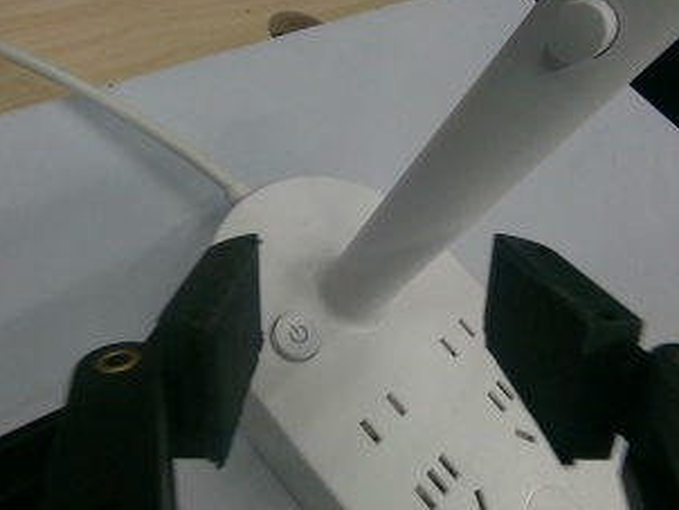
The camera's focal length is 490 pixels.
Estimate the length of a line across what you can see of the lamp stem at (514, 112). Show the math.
Real size ~ 2.1 cm
Edge pixels: (479, 74), (550, 152)
Size in the image = sqrt((550 - 479)**2 + (152 - 74)**2) = 105 px
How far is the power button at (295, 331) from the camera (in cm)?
15.0
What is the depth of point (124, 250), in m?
0.179
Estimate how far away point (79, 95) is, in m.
0.201
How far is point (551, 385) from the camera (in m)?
0.080
